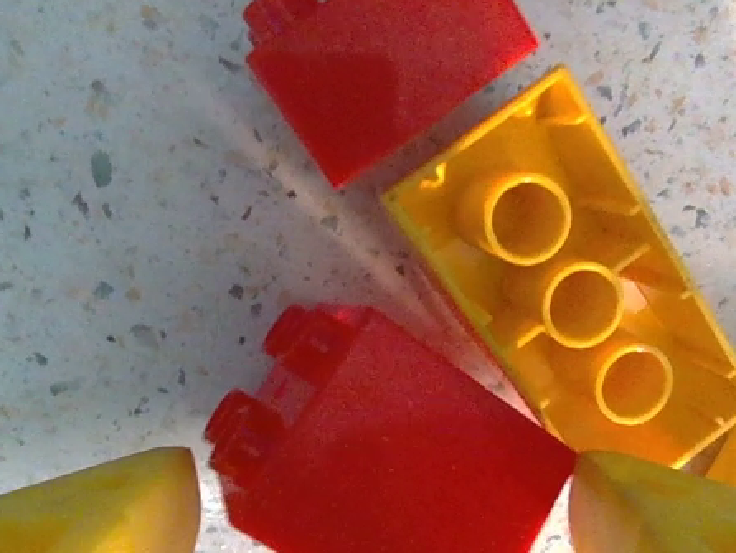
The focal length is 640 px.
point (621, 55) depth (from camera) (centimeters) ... 11.2
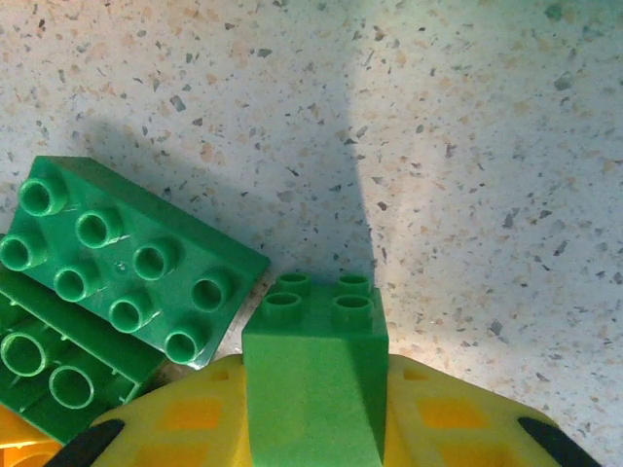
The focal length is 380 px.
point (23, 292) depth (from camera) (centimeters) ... 10.0
